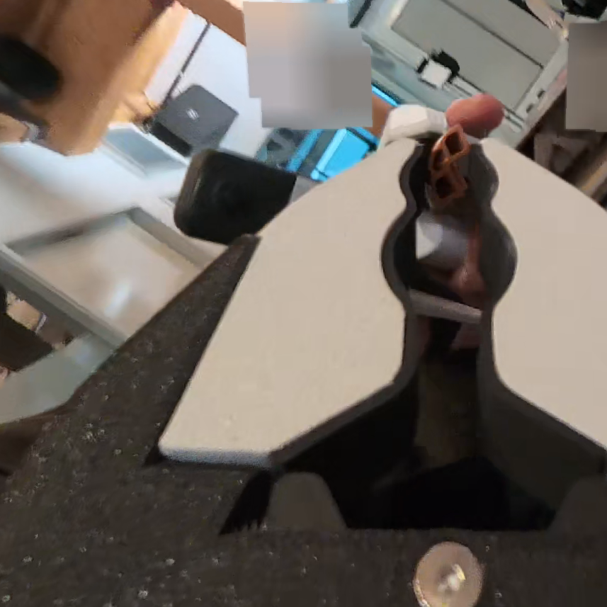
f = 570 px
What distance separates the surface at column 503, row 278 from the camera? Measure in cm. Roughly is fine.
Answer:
About 9 centimeters
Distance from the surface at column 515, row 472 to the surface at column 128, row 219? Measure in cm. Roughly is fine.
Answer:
About 381 centimeters
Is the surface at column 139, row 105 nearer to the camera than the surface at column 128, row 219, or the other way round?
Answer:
The surface at column 128, row 219
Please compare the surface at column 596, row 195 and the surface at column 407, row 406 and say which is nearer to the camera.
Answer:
The surface at column 407, row 406
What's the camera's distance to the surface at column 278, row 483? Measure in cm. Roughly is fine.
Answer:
About 7 centimeters
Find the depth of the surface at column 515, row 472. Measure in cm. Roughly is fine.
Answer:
About 8 centimeters
